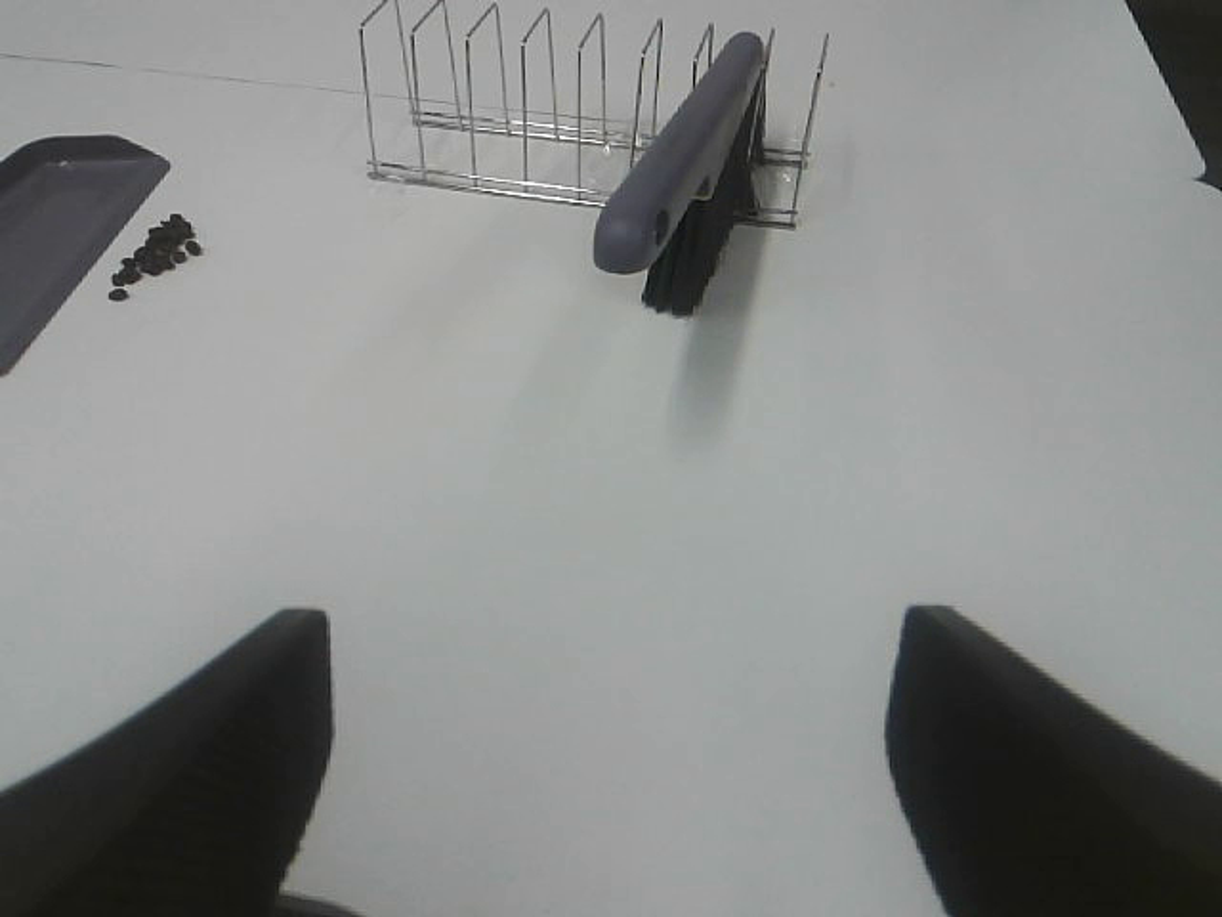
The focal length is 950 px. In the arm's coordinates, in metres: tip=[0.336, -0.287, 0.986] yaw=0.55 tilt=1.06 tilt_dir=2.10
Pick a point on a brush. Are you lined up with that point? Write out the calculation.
Brush: at (688, 163)
Going straight down, the gripper lands: below the picture
Offset right in the picture ≈ 0.049 m
Offset up in the picture ≈ 0.334 m
Picture right, in the arm's axes = (cos(yaw), sin(yaw)) = (cos(0.55), sin(0.55)) = (0.853, 0.523)
Picture up, in the arm's axes = (-sin(yaw), cos(yaw)) = (-0.523, 0.853)
Move = offset right × picture right + offset up × picture up = 0.049 × (0.853, 0.523) + 0.334 × (-0.523, 0.853) = (-0.133, 0.311) m
Target = tip + move = (0.336, -0.287) + (-0.133, 0.311) = (0.203, 0.024) m
Length of the move = √((-0.133)² + 0.311²) = 0.338 m
Lined up (within 0.02 m)? 0.338 ≥ 0.02, so no
